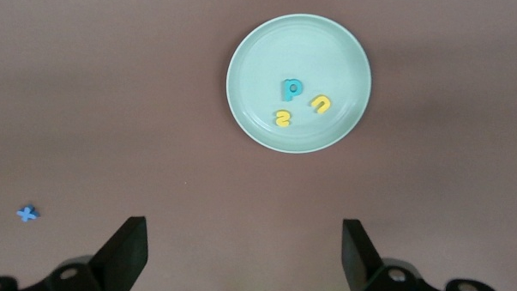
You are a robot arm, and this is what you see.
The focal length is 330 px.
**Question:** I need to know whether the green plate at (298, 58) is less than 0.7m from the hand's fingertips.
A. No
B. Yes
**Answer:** B

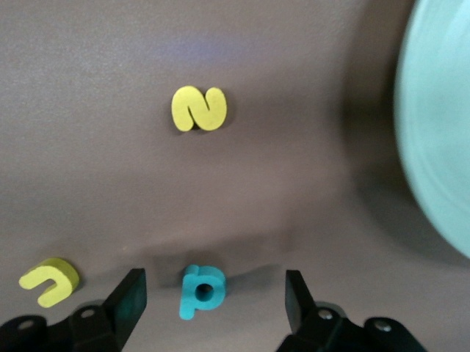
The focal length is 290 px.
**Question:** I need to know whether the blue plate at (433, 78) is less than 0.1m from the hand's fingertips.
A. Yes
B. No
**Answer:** B

